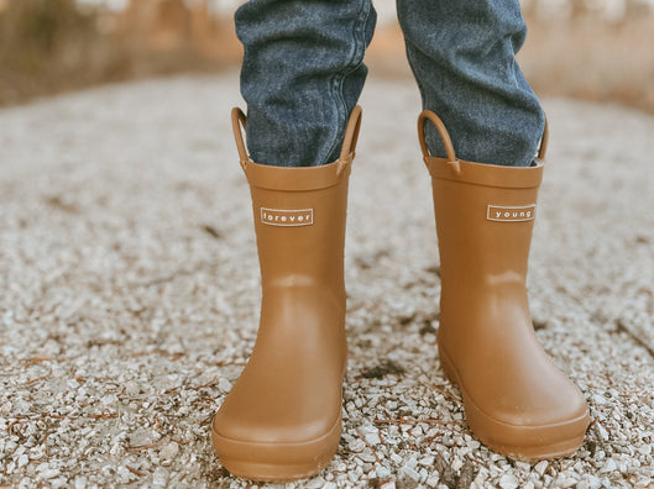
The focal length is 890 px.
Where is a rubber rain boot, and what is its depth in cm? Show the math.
Location: (293, 321)
Edge pixels: (275, 477), (356, 106)
Size in the image = √((356 − 275)² + (477 − 106)²) = 380 px
Actual size ≈ 22.7 cm
Distance = focal length × actual size / size in the image = 890 × 22.7 / 380 = 53.2 cm
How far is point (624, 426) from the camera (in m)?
0.569
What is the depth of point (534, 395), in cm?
53.4
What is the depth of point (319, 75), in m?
0.530
